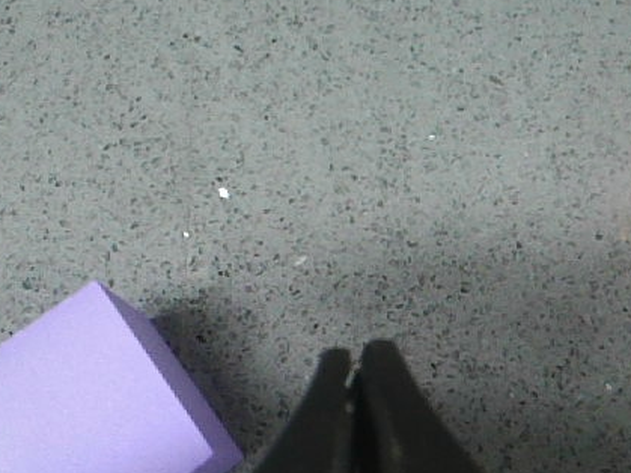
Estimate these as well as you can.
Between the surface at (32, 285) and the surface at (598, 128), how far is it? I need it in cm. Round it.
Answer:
22 cm
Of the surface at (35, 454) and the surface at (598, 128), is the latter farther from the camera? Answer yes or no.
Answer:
yes
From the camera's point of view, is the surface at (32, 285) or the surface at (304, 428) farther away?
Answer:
the surface at (32, 285)
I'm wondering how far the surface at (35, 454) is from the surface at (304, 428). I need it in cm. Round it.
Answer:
14 cm
